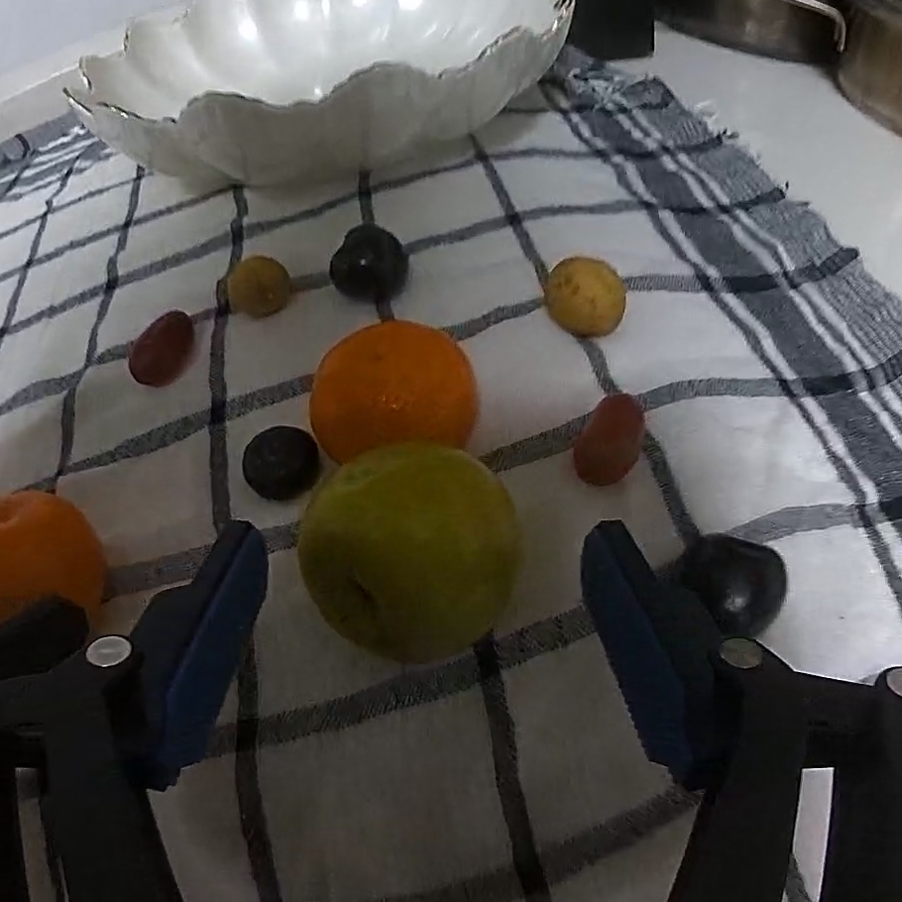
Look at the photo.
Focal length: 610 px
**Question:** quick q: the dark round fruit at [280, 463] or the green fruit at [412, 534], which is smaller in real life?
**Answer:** dark round fruit

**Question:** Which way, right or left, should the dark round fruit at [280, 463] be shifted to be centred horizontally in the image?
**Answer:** right

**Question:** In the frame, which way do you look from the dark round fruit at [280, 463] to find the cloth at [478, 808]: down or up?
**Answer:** down

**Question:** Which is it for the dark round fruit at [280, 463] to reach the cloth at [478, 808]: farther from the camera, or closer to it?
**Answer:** closer

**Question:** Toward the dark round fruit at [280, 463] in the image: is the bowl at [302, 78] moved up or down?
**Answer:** down

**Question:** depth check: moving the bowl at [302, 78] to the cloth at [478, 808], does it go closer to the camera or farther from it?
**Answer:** closer

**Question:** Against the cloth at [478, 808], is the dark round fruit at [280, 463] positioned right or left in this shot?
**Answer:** left

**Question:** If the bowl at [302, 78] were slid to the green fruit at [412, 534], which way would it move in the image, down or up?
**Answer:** down

